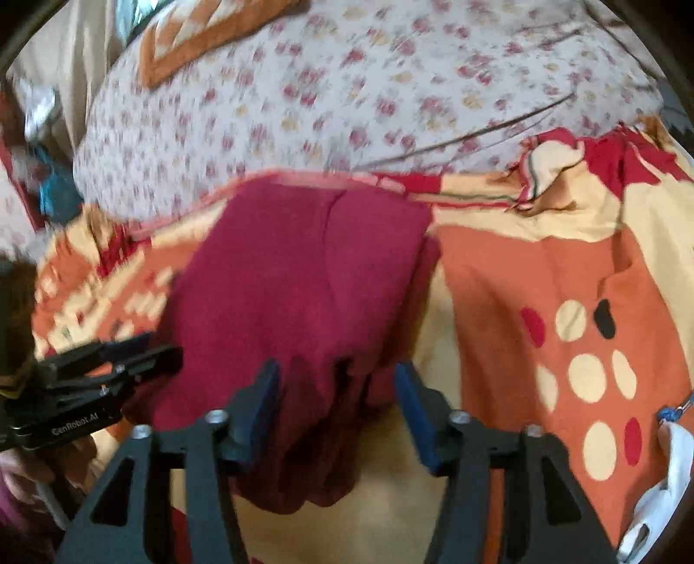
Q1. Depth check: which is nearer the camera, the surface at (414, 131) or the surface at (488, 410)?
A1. Looks like the surface at (488, 410).

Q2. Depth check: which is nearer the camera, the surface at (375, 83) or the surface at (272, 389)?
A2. Looks like the surface at (272, 389).

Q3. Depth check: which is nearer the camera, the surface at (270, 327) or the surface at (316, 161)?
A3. Looks like the surface at (270, 327).

